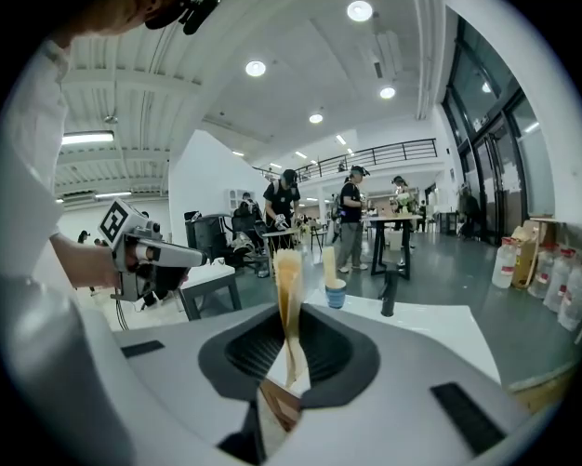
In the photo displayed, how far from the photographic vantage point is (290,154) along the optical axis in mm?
8129

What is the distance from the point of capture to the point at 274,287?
5.756 feet

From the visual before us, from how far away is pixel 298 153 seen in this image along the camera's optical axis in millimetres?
7937

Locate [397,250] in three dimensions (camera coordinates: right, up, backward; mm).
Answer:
(2222, -364, -2498)

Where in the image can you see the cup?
[337,293]

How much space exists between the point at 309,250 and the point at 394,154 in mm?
5440

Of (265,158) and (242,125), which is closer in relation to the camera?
(242,125)

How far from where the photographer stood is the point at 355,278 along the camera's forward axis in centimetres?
168.1

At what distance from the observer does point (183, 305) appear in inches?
47.08

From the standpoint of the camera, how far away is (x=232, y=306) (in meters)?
1.041

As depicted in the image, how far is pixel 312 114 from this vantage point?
5198 millimetres

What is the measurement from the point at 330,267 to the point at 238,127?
834.4cm

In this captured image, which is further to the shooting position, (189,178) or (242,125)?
(242,125)

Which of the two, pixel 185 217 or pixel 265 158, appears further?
pixel 265 158

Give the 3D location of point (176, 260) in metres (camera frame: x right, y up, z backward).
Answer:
(-0.174, -0.041, -0.178)

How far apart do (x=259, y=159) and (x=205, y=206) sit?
712.7cm

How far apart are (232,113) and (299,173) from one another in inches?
185.53

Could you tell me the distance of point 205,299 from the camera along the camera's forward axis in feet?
4.009

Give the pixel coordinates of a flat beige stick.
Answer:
[289, 302]
